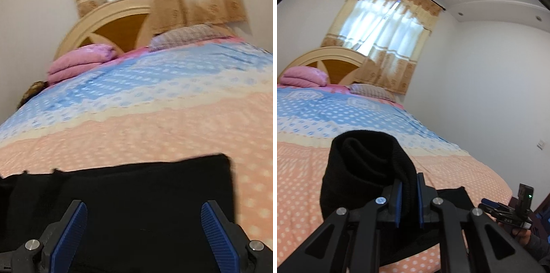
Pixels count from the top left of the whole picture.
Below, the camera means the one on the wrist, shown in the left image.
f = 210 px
**Question:** Which object has the greater depth, the black pants at (141, 203) or the point at (106, 79)? Answer in a sentence.
**Answer:** The point at (106, 79) is deeper.

**Question:** Need the farther of the point at (31, 91) and the point at (110, 253) from the camera. Answer in a sentence.
**Answer:** That would be the point at (31, 91).

**Question:** Is the point at (27, 10) in excess of 140 inches from the lens?
**Answer:** No.

**Question:** Tell me the distance from the viewpoint to the point at (231, 269). (Unit: inches) Answer in a sentence.
**Answer:** That's 2.3 inches.

